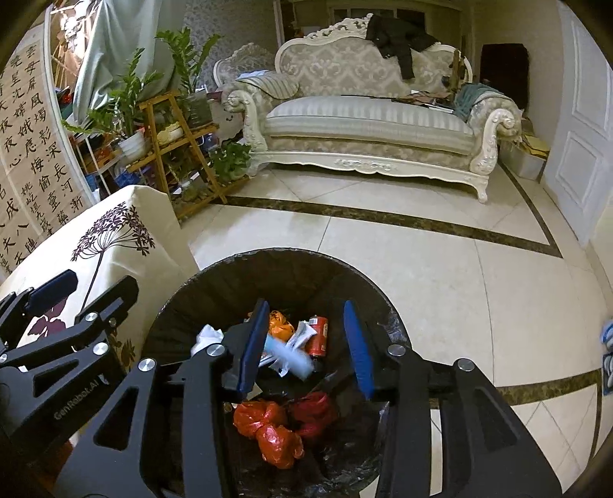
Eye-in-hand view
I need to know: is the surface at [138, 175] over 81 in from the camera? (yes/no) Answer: No.
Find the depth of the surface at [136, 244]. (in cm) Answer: 25.6 cm.
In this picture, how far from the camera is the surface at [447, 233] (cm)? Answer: 105.5 cm.
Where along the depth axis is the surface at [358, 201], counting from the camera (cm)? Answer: 129.3 cm.
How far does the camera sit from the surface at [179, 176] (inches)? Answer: 47.8 in.
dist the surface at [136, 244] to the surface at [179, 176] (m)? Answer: 1.171 m.
